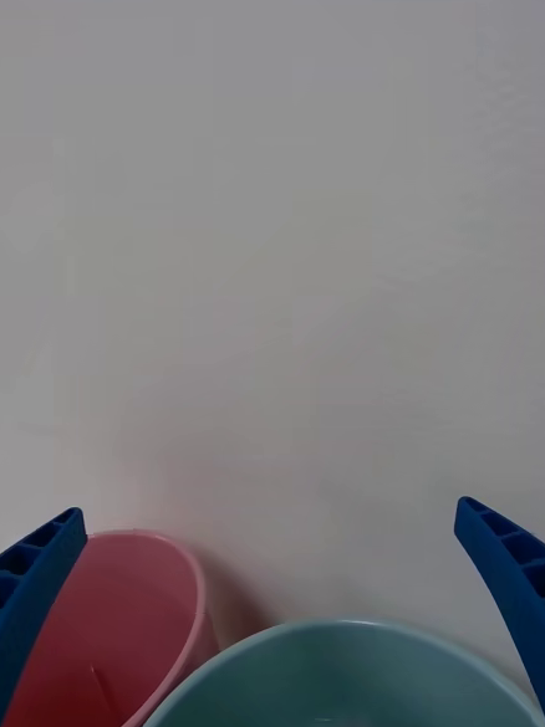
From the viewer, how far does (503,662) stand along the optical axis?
20.1 cm

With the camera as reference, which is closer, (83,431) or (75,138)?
(75,138)

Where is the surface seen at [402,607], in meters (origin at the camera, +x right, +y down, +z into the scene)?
(0.060, 0.113, 0.222)

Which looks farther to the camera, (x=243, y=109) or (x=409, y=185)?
(x=243, y=109)

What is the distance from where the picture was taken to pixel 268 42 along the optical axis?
181mm

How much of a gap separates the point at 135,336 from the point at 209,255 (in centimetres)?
7.2

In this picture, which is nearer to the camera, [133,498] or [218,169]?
[218,169]

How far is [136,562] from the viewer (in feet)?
1.033

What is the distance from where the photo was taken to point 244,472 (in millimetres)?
252

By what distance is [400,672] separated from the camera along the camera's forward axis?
208 millimetres

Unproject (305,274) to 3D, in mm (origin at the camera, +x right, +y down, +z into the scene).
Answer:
(13, -36, 199)

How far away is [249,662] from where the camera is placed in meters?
0.218

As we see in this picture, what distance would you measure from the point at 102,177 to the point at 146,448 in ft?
0.509

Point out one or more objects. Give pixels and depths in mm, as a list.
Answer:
- light blue bin (334, 705): 224 mm
- pink bin (125, 649): 321 mm

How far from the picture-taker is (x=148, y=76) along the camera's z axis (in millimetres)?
215

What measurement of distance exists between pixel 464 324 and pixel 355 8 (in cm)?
11.0

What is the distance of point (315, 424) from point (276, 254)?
2.95 inches

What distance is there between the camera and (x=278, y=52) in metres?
0.180
